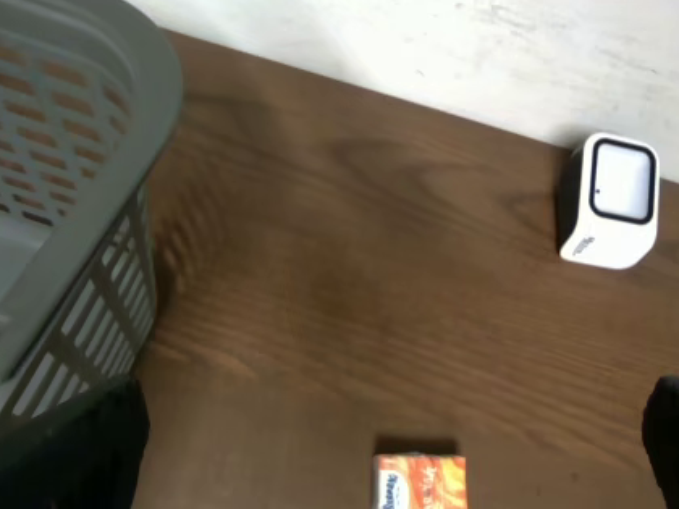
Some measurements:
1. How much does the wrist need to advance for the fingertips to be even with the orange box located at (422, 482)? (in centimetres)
20.3 cm
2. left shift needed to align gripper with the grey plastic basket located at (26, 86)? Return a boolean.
True
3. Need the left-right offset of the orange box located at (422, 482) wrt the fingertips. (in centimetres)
Right by 2.4 cm
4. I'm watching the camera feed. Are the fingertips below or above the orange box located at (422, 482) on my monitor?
Above
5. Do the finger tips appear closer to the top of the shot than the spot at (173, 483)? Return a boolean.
True
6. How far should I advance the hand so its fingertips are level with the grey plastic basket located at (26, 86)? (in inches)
10.5 in
